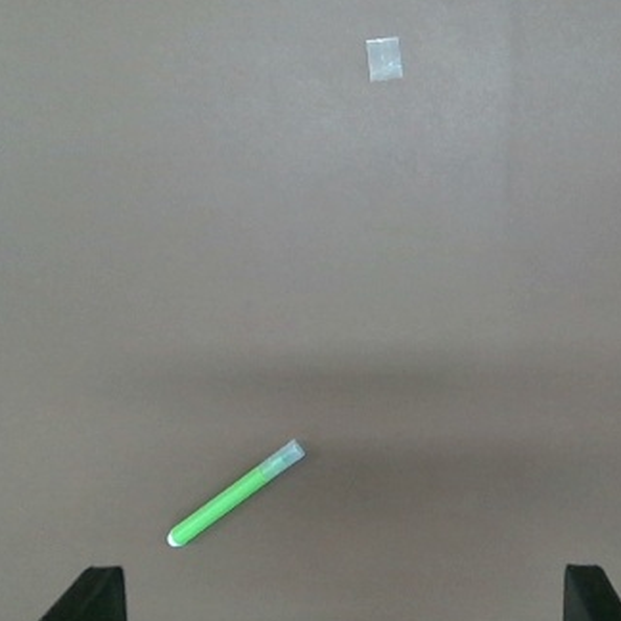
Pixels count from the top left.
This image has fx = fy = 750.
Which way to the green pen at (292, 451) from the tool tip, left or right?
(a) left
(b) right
(a)
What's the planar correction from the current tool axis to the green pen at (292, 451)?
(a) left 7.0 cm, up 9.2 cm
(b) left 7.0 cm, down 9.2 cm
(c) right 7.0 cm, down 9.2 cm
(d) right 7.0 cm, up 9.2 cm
(b)
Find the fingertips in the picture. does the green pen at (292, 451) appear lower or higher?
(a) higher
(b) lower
(a)
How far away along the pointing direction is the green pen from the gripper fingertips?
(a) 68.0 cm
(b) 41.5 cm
(b)
